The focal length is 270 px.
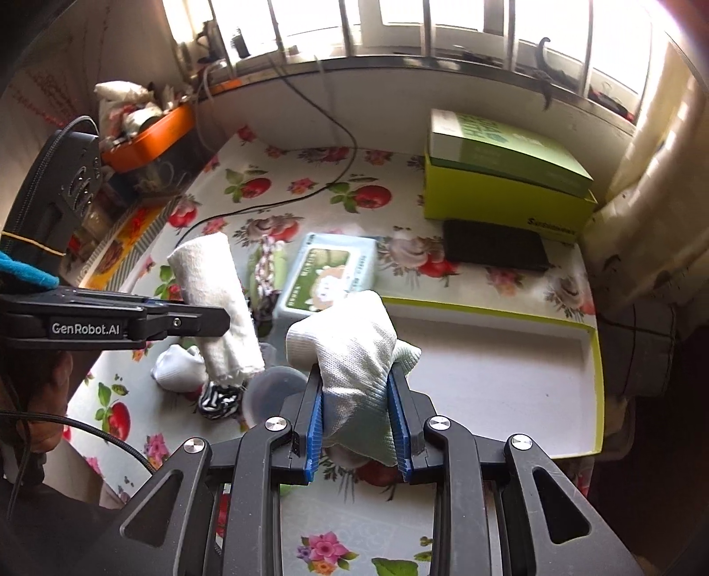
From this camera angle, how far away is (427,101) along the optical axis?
0.379m

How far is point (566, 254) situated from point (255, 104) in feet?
2.238

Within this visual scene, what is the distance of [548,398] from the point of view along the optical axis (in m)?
0.233

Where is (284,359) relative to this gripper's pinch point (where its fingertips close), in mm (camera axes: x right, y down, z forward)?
(-73, 24, 142)

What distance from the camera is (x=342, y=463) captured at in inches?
9.37

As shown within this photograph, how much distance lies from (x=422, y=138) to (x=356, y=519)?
1.975 ft

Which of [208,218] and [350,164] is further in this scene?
[350,164]

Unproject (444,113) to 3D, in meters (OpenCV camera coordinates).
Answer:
(0.144, -0.298, 0.341)

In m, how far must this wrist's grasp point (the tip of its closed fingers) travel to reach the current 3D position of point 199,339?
0.108

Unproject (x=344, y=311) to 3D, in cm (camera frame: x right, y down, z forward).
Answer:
(-0.4, 0.5, 13.3)

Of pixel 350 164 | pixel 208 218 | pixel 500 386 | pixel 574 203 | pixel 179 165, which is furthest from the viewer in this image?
pixel 179 165

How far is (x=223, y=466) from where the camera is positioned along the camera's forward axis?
0.061 metres

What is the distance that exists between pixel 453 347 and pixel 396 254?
0.151 m

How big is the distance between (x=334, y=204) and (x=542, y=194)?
33.2cm

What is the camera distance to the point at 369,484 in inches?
8.81

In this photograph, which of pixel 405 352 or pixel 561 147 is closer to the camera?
pixel 405 352

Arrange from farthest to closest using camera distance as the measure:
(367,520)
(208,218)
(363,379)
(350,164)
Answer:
1. (350,164)
2. (208,218)
3. (367,520)
4. (363,379)

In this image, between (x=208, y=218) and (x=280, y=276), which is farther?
(x=208, y=218)

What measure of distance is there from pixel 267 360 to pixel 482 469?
0.768 ft

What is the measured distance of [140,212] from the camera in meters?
0.548

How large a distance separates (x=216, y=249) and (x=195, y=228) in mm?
382

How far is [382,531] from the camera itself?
0.194 metres

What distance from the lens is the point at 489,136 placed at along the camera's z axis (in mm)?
284

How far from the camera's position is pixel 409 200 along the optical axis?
1.401 ft

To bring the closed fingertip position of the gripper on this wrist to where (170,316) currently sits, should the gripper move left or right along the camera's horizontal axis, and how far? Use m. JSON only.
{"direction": "left", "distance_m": 0.099}

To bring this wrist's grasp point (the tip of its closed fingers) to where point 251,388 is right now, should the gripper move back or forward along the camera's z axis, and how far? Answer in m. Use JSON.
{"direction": "forward", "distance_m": 0.100}

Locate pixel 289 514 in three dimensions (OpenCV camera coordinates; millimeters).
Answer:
(-66, 219, 211)
